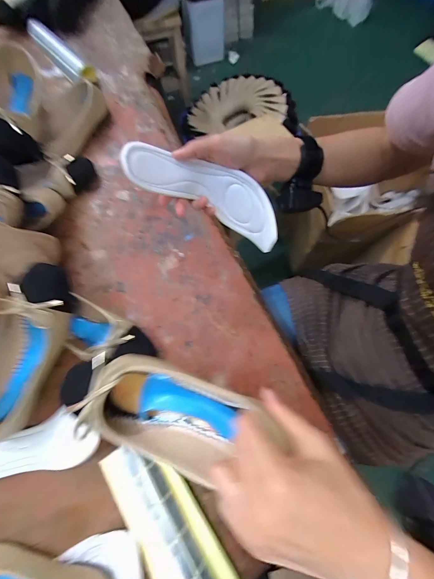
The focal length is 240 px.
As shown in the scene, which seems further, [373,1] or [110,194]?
[373,1]

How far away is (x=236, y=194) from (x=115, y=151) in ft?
1.16

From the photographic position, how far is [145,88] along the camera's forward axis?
58.8 centimetres

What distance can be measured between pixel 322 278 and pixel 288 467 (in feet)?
1.31

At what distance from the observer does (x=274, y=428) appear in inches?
7.11

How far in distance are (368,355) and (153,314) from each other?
1.130ft

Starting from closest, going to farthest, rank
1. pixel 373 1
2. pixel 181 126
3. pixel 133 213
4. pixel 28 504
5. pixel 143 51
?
pixel 28 504, pixel 133 213, pixel 143 51, pixel 181 126, pixel 373 1

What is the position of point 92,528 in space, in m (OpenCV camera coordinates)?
(-0.163, 0.314, 0.312)

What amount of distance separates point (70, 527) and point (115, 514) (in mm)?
61

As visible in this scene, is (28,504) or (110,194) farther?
(110,194)

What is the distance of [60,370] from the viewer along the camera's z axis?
375mm

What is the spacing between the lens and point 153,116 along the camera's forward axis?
0.55 metres

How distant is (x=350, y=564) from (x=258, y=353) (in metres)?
0.24

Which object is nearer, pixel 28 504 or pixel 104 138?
pixel 28 504

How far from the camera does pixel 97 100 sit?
0.51 m

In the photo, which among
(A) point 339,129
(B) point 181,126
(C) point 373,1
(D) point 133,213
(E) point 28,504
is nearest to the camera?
(E) point 28,504

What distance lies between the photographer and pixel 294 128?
113.7cm

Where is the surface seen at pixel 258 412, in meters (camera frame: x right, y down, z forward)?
(0.034, 0.101, 0.194)

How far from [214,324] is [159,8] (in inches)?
49.79

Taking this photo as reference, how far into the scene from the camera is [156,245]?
44.9cm

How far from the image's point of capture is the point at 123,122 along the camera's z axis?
55.9 centimetres

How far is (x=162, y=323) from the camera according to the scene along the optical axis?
0.40 meters

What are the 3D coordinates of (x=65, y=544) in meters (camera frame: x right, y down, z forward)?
(-0.194, 0.327, 0.305)
